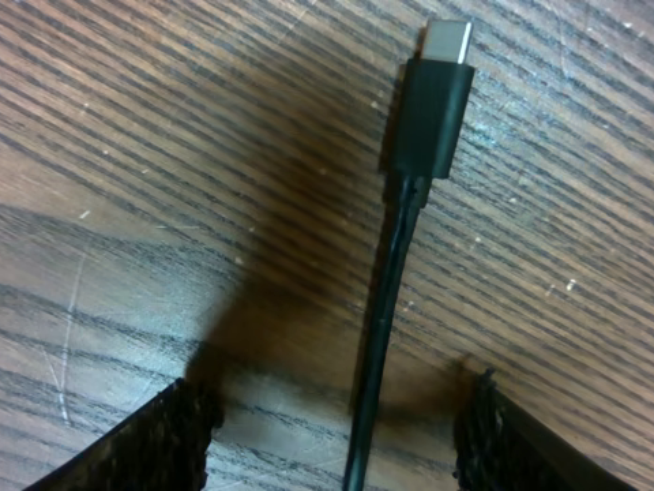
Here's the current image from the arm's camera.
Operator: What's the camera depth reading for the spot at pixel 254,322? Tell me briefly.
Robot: It's roughly 9.5 cm from the lens.
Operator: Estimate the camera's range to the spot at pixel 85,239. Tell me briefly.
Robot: Approximately 9.3 cm.
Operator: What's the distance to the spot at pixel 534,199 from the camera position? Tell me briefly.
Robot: Somewhere near 8.7 cm.
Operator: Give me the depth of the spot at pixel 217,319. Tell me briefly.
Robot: About 9.5 cm from the camera.
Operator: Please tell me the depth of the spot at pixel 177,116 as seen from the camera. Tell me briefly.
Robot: The camera is 8.7 cm from the spot at pixel 177,116.
